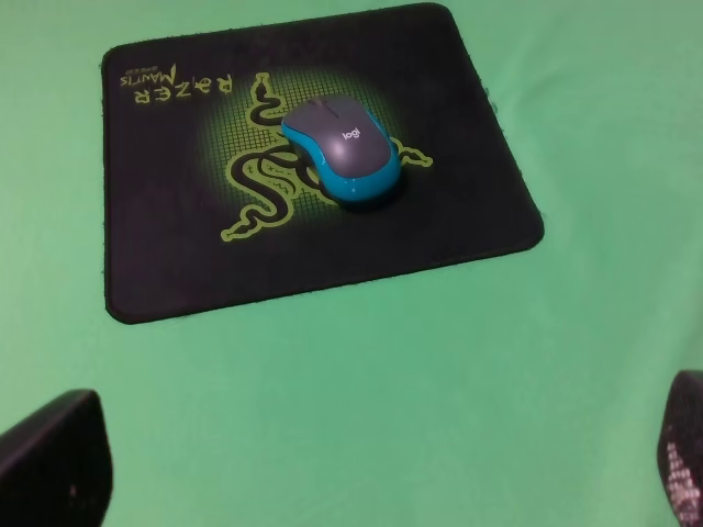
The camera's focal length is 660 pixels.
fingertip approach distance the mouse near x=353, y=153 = 0.308 m
